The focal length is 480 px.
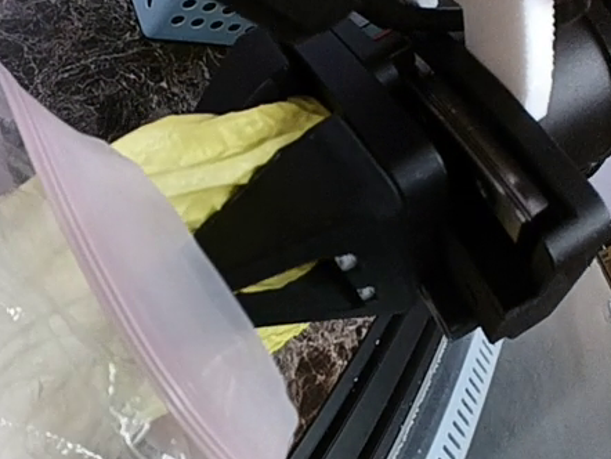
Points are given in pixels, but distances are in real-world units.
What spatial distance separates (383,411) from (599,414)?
1.385 feet

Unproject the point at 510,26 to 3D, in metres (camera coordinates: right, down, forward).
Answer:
(0.033, -0.032, 0.066)

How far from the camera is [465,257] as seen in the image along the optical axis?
0.090 meters

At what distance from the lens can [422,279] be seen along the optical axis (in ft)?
0.370

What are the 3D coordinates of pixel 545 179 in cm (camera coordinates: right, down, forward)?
(3.8, -0.8, 6.9)

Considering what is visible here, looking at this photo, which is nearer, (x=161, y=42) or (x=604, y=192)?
(x=161, y=42)

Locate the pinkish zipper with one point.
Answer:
[132, 281]

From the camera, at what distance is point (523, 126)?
7.4 cm

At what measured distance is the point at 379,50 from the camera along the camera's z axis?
0.088 m

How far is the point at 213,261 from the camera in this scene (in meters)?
0.094

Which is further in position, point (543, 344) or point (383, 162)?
point (543, 344)

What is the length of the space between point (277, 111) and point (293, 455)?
193mm

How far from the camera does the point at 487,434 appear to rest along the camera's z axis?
0.332m

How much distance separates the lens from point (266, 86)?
0.310 feet

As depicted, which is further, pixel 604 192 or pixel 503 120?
pixel 604 192

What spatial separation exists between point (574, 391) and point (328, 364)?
1.252 feet

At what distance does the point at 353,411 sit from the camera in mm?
262

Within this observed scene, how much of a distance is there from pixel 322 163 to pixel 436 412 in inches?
10.80
